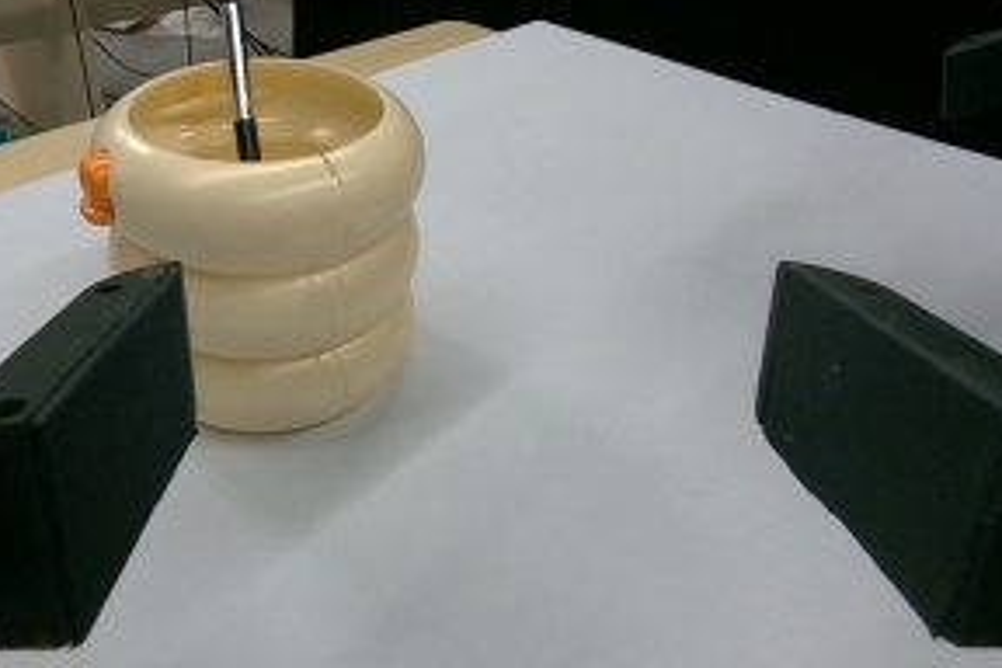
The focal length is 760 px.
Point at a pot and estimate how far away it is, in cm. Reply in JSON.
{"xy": [262, 241], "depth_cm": 20.7}
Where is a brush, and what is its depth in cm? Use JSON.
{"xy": [234, 57], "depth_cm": 24.9}
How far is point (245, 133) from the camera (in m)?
0.25
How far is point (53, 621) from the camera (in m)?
0.07
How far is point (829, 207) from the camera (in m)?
0.41
